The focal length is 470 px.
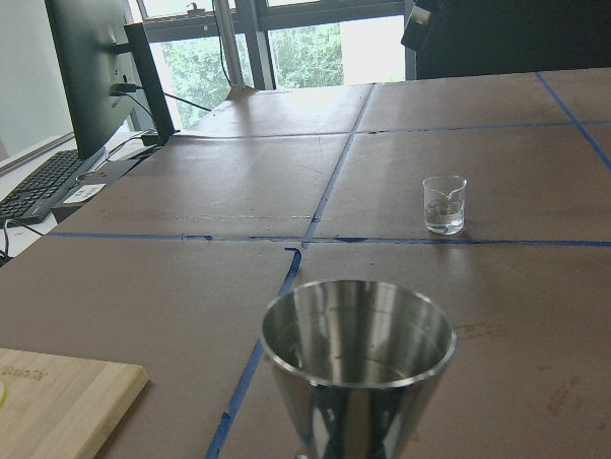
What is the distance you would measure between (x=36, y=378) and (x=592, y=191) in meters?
0.661

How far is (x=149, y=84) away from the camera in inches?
42.12

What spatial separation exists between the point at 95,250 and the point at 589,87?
1.000m

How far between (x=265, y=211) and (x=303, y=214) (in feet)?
0.195

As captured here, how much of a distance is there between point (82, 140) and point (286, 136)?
1.244 feet

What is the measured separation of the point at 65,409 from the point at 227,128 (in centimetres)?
77.8

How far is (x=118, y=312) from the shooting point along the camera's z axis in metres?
0.511

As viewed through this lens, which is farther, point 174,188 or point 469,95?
point 469,95

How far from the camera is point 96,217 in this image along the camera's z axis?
2.395 feet

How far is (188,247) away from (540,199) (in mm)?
461

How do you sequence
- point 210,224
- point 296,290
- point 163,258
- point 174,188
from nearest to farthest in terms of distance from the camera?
1. point 296,290
2. point 163,258
3. point 210,224
4. point 174,188

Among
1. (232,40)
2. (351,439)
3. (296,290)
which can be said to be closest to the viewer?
(351,439)

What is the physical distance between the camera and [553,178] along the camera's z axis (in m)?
0.651

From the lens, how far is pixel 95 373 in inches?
16.00

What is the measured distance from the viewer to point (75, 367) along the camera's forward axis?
0.417 m

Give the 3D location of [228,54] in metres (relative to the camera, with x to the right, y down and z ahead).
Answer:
(-0.203, -0.465, 1.258)

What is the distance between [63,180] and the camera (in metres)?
1.140

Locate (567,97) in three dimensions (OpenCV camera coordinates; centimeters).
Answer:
(52.9, -26.5, 94.2)

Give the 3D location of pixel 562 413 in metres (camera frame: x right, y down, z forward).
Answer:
(0.185, 0.132, 0.334)

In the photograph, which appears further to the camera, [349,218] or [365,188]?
[365,188]

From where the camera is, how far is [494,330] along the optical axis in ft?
1.361

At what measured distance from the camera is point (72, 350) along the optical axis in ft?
1.527

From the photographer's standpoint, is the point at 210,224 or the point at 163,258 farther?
the point at 210,224
